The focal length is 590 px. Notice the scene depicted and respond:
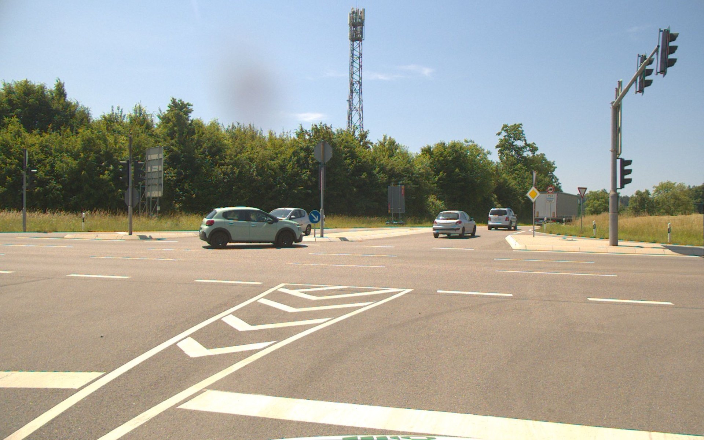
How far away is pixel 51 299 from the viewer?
1019 centimetres

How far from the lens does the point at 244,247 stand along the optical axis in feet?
75.2

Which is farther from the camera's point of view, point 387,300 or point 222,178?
point 222,178

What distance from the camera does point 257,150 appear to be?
57530 millimetres

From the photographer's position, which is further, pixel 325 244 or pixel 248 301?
pixel 325 244

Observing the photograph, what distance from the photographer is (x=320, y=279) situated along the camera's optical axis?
13427mm

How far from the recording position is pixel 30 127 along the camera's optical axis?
55.5 metres

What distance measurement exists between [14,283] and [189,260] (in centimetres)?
548

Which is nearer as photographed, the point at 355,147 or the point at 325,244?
the point at 325,244

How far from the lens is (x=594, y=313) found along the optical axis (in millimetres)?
9672

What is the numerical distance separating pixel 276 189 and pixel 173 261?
41.0 metres

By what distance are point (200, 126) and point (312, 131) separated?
11.8 meters

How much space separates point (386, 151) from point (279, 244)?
54.9 m

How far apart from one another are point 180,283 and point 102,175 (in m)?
42.1

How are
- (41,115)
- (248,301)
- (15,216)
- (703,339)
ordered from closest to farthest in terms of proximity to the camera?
(703,339) < (248,301) < (15,216) < (41,115)

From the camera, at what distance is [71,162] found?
1870 inches

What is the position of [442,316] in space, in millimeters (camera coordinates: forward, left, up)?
(9012, -1281, -1455)

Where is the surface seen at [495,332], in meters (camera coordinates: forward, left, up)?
(7.87, -1.83, -1.47)

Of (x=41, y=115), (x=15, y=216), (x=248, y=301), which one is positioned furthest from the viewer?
(x=41, y=115)

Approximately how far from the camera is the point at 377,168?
66267 mm

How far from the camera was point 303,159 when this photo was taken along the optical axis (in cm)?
6171

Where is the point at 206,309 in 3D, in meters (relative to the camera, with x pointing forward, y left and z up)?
(9.25, 2.36, -1.39)

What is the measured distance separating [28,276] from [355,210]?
52862 millimetres
